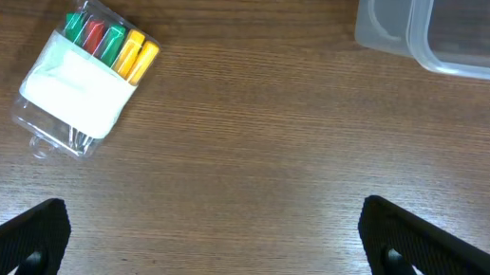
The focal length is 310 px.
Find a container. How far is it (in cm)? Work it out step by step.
Location: (98, 55)
Edge pixels: (37, 60), (121, 111)
Size in the image = √((121 − 37)² + (111 − 60)²) = 98 px
Physical size ≈ 6.8 cm
Distance from the camera = focal length × physical size / size in the image = 310 × 6.8 / 98 = 21.5 cm
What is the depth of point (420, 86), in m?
0.247
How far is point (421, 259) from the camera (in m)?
0.068
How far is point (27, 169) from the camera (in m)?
0.259
